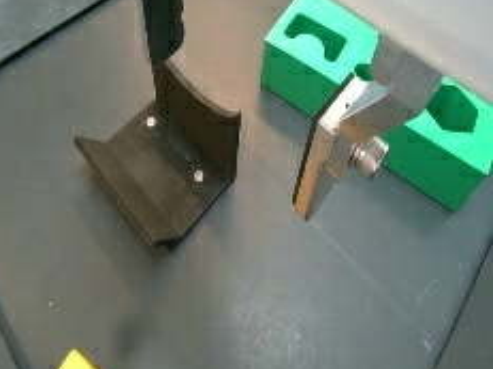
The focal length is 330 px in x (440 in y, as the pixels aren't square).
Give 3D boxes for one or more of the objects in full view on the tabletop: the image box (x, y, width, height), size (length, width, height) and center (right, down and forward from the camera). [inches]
1. black plastic bracket: [75, 62, 166, 185], [4.7, 4.2, 2.4], [-3.4, -1.0, 12.3] in

